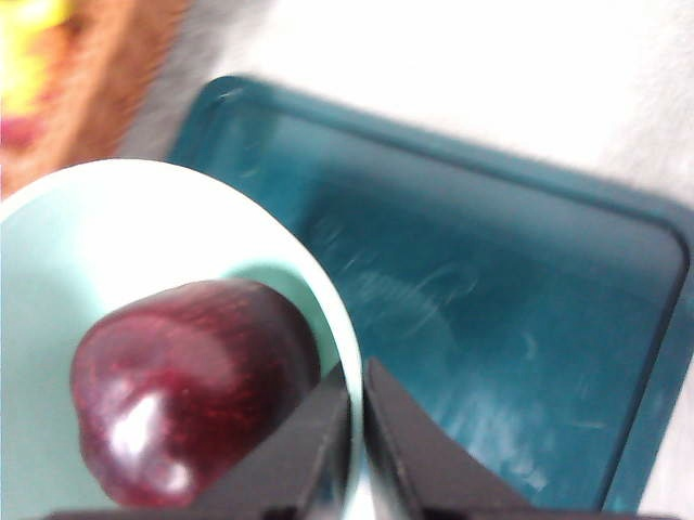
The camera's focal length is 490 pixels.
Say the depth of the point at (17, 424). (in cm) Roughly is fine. 15 cm
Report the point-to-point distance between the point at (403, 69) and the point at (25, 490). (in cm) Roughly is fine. 23 cm
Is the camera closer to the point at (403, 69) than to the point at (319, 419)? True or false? False
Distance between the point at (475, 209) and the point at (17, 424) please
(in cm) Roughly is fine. 19 cm
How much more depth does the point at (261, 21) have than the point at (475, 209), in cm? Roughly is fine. 5 cm
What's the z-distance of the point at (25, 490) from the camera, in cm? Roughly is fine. 14 cm
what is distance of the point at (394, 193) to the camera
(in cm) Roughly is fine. 24 cm
